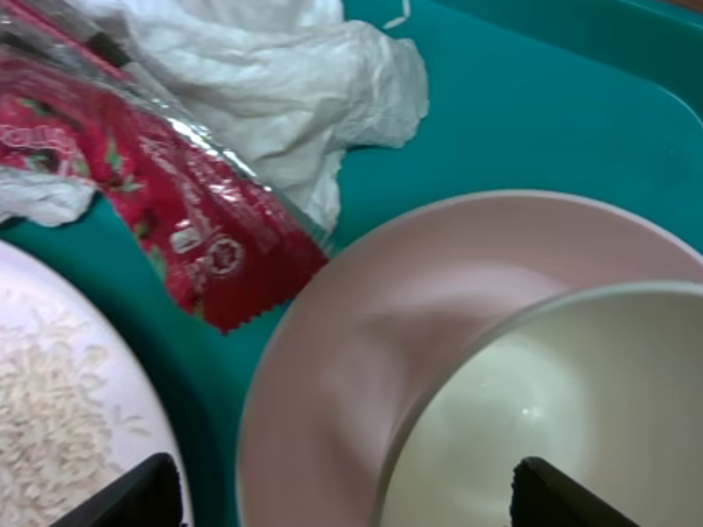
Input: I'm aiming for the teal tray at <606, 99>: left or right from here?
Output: For the teal tray at <606, 99>, it's right.
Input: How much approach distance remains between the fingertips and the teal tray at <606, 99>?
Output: 10 centimetres forward.
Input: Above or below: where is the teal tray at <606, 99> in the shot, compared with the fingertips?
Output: In the shot, the teal tray at <606, 99> is above the fingertips.
